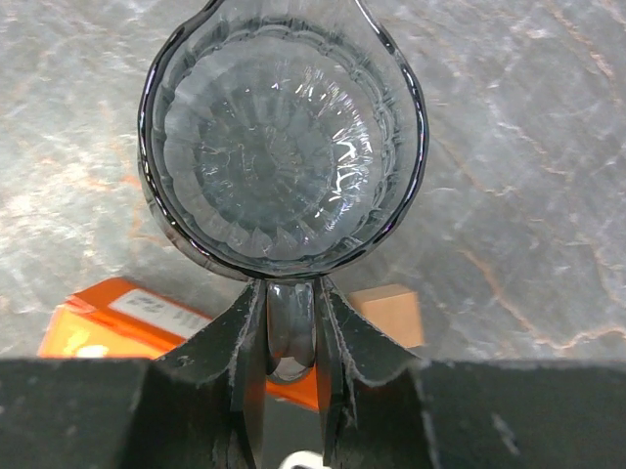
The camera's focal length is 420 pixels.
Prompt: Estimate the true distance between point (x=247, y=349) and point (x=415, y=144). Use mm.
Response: Around 70 mm.

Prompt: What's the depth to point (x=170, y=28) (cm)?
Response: Close to 19.6 cm.

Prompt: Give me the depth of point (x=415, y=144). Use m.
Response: About 0.115 m from the camera.

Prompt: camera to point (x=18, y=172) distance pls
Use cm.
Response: Around 18.9 cm.

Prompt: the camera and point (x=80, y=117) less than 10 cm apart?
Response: no

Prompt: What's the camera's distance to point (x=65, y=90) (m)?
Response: Point (x=65, y=90) sits about 0.190 m away.

